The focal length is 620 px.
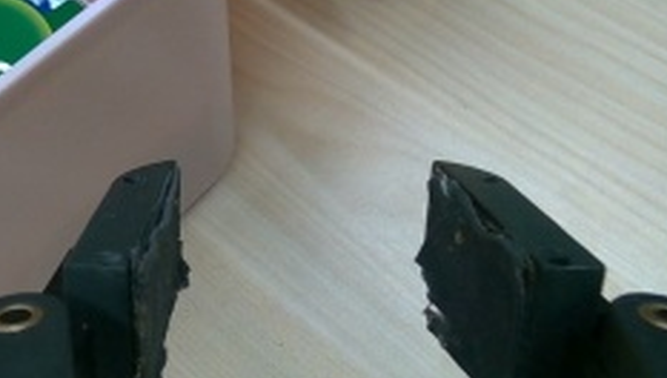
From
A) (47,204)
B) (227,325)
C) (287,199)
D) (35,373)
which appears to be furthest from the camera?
(287,199)

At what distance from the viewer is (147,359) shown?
0.250 feet

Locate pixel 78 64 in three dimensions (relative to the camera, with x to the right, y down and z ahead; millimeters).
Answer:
(-50, -24, 116)

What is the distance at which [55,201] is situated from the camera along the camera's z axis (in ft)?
0.469

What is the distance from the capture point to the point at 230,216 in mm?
231

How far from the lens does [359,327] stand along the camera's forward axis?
219 mm

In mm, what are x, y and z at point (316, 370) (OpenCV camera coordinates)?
(-6, 61, 212)

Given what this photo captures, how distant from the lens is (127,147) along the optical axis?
6.14 inches

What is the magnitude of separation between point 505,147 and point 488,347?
178 mm

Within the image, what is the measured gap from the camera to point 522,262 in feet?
0.253

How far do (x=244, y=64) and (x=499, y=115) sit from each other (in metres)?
0.105

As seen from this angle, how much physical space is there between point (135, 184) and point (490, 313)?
0.173 feet

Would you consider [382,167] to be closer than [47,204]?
No

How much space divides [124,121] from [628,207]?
0.190 meters

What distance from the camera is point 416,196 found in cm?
24.1

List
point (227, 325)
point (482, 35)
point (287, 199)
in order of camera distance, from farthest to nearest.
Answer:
point (482, 35) > point (287, 199) > point (227, 325)

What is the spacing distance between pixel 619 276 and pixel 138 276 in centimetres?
20.6

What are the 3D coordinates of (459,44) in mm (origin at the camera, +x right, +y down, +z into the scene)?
(52, -62, 271)

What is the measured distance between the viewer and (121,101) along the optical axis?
0.139 metres

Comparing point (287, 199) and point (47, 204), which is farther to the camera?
point (287, 199)

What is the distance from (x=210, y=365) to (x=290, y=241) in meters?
0.052

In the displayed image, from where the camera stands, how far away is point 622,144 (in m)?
0.258
